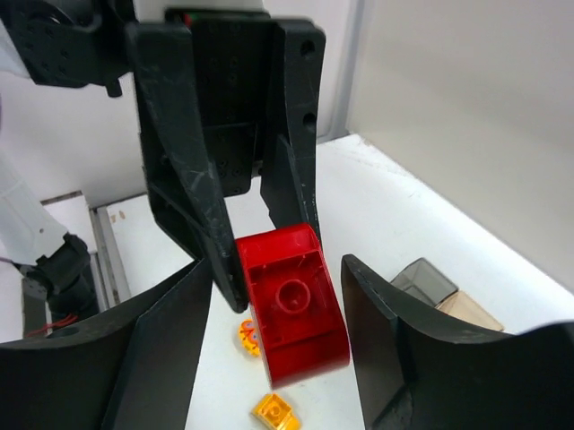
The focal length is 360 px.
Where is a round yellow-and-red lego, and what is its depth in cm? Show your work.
Position in the image: (247, 336)
Edges: (243, 321), (255, 356)
Apparent size = sqrt((255 - 243)**2 + (356 - 321)**2) = 37 px
True size ~ 5.4 cm
Depth = focal length * true size / apparent size = 360 * 5.4 / 37 = 52.5 cm
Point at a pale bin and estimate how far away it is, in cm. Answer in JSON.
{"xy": [468, 310], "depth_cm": 54.8}
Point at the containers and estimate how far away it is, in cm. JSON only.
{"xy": [430, 285], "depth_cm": 60.3}
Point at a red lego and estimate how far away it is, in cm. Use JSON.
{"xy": [291, 305], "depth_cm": 13.8}
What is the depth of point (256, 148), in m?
0.205
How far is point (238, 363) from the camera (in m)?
0.530
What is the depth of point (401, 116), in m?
0.866
